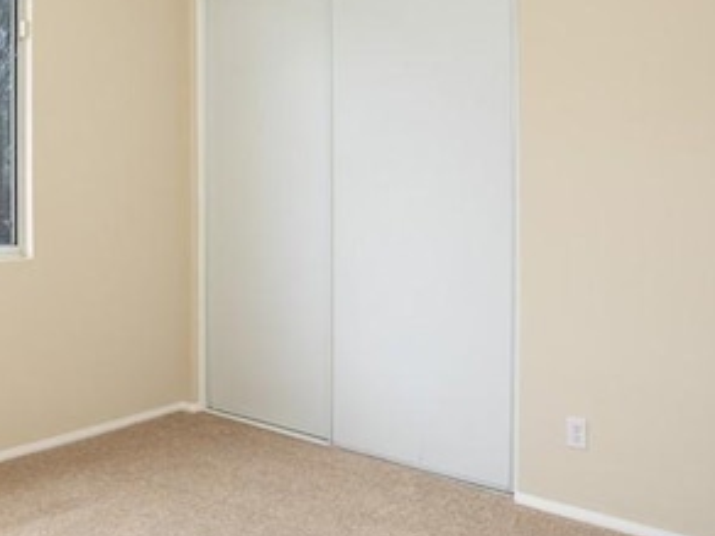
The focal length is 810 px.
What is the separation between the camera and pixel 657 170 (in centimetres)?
302

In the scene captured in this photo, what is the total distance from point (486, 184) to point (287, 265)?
1112 millimetres

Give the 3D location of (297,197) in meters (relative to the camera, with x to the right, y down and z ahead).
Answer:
(-0.30, -0.35, 3.96)

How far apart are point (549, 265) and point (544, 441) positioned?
2.19 ft

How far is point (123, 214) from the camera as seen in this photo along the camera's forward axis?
13.0 ft

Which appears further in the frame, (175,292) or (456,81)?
(175,292)

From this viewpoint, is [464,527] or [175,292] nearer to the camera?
[464,527]

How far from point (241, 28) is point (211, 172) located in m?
0.78

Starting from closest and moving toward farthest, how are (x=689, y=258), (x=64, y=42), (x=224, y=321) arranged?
(x=689, y=258) < (x=64, y=42) < (x=224, y=321)

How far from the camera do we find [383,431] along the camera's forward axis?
3.79m

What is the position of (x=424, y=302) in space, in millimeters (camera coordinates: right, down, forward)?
(266, 137, 3611)

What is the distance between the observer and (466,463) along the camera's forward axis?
3.56m

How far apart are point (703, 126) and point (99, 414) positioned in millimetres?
2863

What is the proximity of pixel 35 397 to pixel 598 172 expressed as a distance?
2.55 metres

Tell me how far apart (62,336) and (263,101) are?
1.53 metres

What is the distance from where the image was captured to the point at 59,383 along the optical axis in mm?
3687

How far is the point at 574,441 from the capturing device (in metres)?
3.26

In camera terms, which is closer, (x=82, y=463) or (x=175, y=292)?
(x=82, y=463)

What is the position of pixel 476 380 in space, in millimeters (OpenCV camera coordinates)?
(455, 446, 3503)

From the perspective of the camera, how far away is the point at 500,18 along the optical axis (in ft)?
10.9

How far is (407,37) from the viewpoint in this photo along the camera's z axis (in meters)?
3.53

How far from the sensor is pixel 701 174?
9.67 ft

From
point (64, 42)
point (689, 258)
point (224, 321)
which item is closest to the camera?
point (689, 258)
